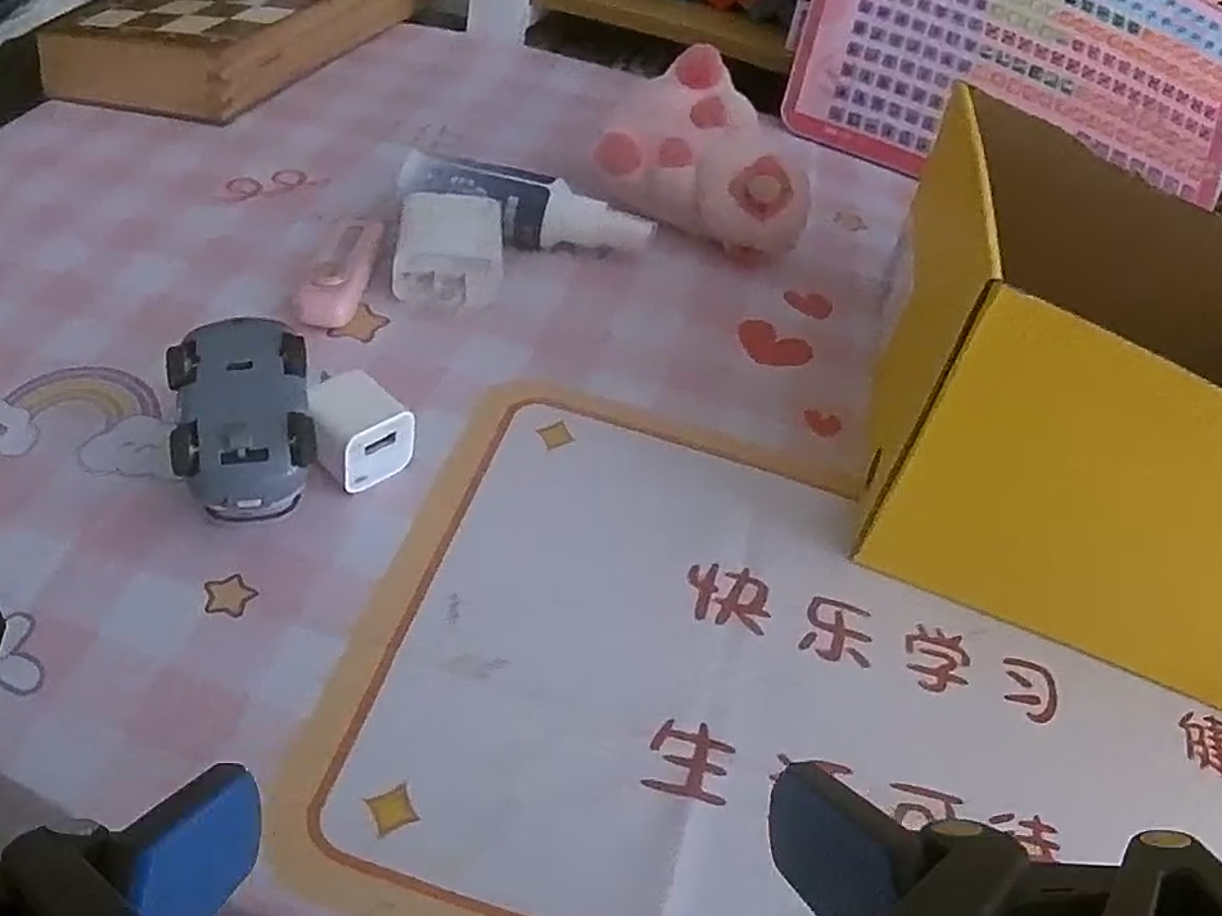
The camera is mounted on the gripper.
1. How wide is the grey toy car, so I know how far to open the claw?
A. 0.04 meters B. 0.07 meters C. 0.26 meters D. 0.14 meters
A
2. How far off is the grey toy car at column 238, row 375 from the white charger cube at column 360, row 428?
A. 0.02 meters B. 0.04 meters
B
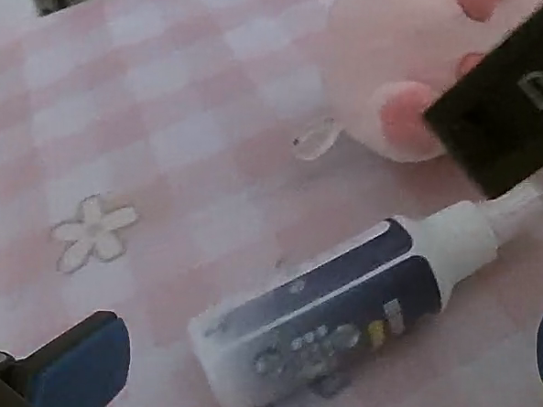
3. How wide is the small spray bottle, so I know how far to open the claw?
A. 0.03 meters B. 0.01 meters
A
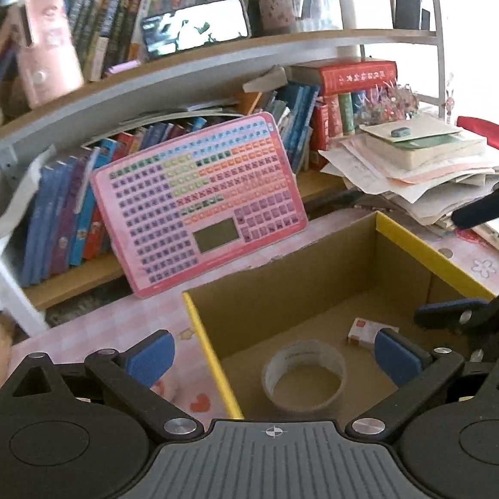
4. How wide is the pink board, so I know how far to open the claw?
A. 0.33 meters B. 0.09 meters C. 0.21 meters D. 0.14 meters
C
